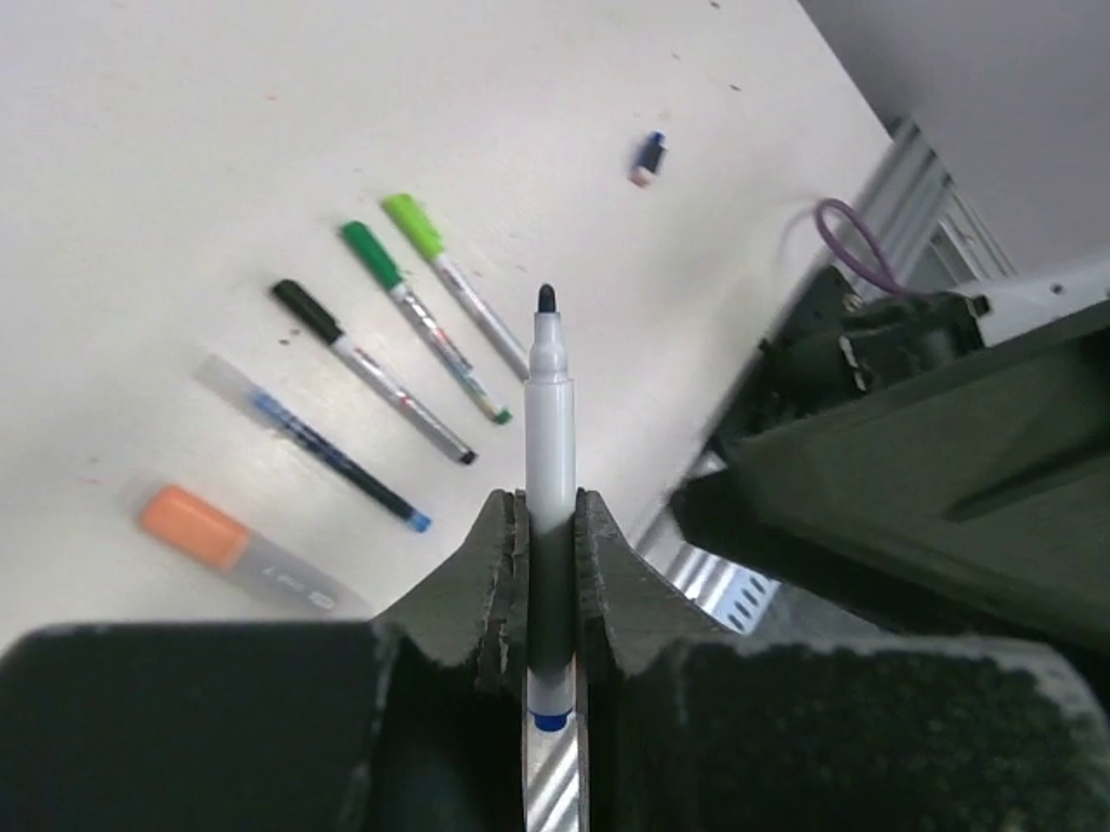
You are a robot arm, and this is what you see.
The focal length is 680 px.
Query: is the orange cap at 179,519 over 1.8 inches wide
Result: Nope
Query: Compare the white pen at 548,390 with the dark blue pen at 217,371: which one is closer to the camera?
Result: white pen
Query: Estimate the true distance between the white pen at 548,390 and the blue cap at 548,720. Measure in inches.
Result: 2.4
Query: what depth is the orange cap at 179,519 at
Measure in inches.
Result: 12.2
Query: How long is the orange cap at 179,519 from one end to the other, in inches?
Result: 1.7
